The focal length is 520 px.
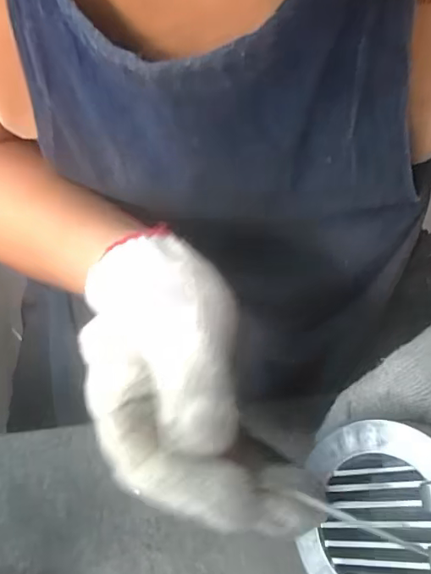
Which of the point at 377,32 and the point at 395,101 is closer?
the point at 377,32

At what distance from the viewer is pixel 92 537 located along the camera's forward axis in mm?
309

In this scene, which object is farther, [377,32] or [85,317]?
[85,317]

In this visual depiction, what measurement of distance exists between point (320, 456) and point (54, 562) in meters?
0.192

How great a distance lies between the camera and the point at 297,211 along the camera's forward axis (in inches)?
13.39

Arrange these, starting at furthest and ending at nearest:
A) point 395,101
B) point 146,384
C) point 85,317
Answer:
point 85,317 > point 395,101 > point 146,384

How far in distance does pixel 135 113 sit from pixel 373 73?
10.8 cm

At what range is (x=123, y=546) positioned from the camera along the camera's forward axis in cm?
30.7

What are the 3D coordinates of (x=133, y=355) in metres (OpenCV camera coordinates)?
(-0.036, 0.031, 0.225)

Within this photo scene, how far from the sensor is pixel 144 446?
0.194 m

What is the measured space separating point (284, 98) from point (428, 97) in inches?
3.27

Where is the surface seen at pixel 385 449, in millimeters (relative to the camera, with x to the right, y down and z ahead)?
(72, 70, 211)

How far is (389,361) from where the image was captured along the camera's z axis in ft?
0.816

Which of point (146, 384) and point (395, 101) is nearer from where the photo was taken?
point (146, 384)

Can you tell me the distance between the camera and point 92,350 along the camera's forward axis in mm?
248

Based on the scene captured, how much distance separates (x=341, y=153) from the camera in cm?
29.0

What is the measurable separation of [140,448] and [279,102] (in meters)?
0.156

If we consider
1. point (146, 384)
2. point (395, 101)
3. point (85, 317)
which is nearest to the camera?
point (146, 384)

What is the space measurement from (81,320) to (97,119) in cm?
27.1

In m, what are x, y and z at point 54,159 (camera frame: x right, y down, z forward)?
(-0.097, -0.072, 0.339)

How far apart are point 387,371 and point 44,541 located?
235 millimetres

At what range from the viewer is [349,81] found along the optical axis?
0.252 m

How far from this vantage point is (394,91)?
0.833 ft
